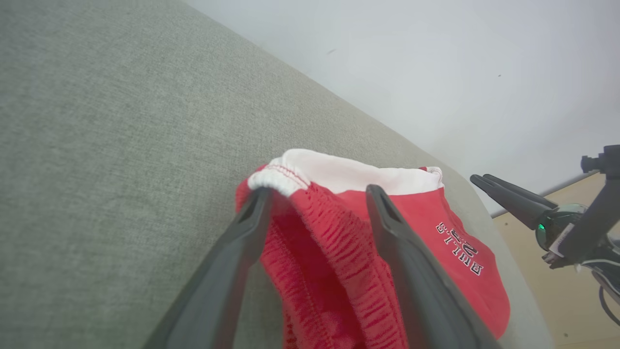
The depth gap between pixel (x=199, y=201) and the farther pixel (x=292, y=100) is 5.0 inches.
A string stretched from pixel (x=292, y=100) to pixel (x=408, y=127) would measure 20.7 inches.
From where the picture was taken, pixel (x=408, y=127) is about 26.7 inches away.
Comparing how far pixel (x=389, y=120) and pixel (x=254, y=324) are from the camera, the nearer is pixel (x=254, y=324).
